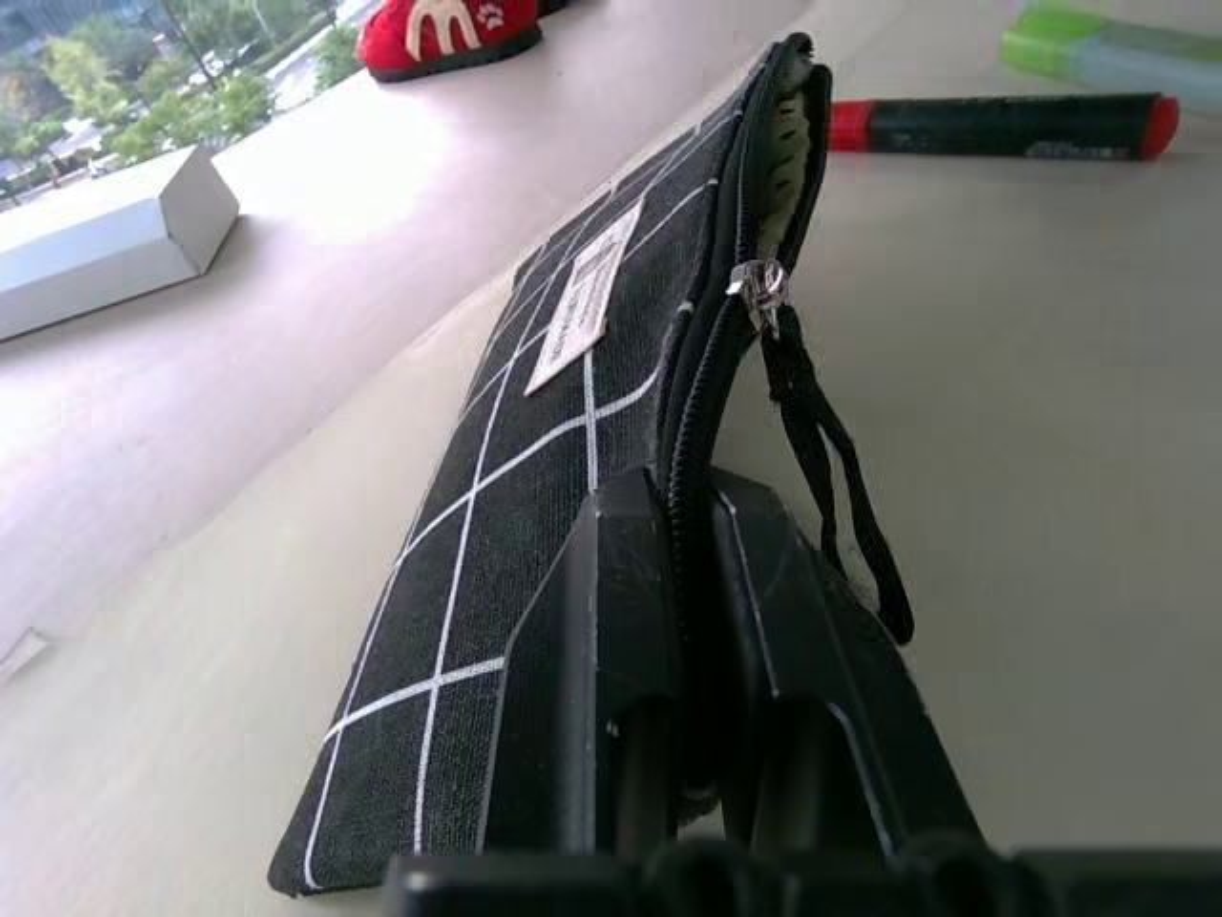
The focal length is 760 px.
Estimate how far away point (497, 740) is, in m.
0.063
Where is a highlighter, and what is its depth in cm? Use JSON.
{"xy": [1117, 42], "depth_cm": 25.7}
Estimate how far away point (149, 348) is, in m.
0.336
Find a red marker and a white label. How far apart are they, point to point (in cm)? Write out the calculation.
Red marker: pixel (1003, 128), depth ≈ 23.8 cm
White label: pixel (594, 295), depth ≈ 15.3 cm
Difference across the image ≈ 14.9 cm
Depth difference = 23.8 − 15.3 = 8.5 cm
Straight-line distance = √(difference across the image² + depth difference²) = √(14.9² + 8.5²) = 17.2 cm
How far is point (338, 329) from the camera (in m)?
0.297
